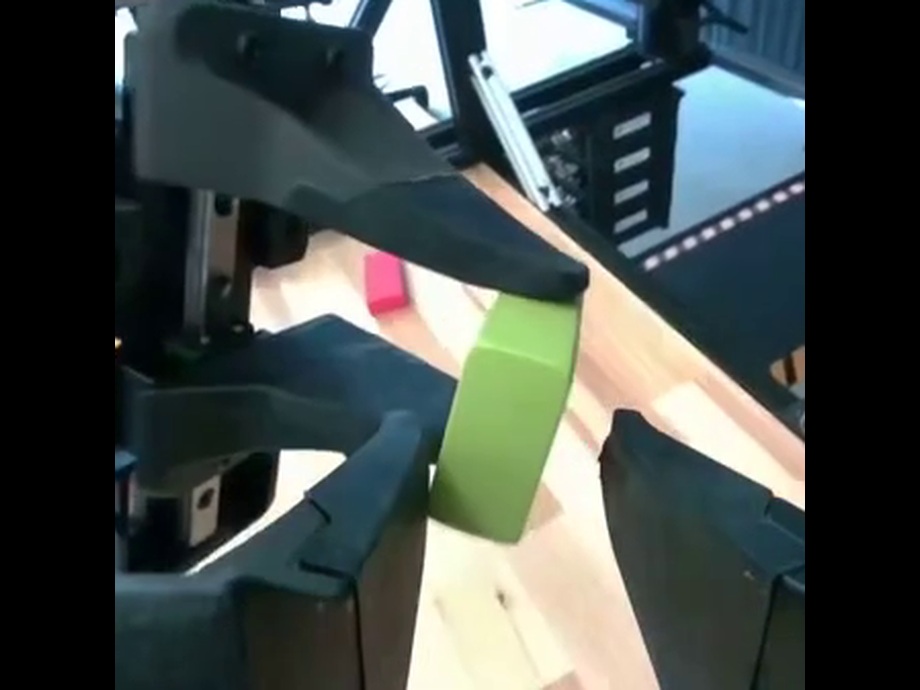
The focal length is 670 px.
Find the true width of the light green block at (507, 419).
0.6 inches

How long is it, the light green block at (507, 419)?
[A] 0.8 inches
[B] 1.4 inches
B

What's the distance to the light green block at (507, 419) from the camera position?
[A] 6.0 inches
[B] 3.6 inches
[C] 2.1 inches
B

